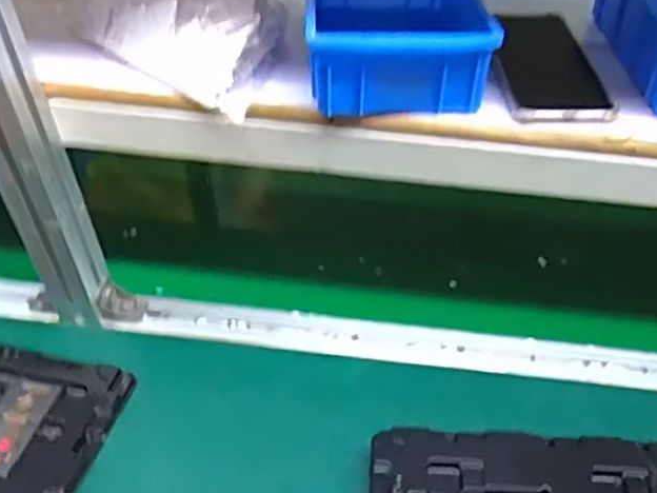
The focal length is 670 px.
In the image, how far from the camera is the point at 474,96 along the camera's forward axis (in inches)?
19.16

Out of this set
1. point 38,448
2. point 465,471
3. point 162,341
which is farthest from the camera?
point 162,341

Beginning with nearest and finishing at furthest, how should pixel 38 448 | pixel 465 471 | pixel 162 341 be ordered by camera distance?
pixel 465 471, pixel 38 448, pixel 162 341

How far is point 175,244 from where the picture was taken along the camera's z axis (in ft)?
3.358

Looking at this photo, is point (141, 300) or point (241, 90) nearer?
point (241, 90)

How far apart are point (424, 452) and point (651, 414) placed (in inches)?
8.15

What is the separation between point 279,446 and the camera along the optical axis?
0.538 metres

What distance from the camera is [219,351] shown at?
0.614m

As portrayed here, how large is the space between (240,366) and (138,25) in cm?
28.6

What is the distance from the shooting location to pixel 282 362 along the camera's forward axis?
1.935 feet

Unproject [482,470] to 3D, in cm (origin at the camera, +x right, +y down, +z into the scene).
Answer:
(11.4, 16.6, 48.7)

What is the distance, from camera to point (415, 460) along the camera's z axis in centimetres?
49.2

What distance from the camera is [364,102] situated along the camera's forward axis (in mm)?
485

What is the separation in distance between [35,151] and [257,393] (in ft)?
0.833

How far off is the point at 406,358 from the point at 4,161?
371 millimetres

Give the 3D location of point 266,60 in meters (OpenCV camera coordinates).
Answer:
(-0.048, -0.146, 0.542)

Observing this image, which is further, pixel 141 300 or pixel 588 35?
pixel 141 300

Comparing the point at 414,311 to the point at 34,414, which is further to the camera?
the point at 414,311

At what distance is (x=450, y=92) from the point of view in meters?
0.483

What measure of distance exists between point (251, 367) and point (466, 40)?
324 millimetres

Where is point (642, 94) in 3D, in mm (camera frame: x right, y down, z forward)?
(244, -118, 508)

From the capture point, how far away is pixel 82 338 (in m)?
0.635

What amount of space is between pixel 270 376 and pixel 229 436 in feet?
0.198
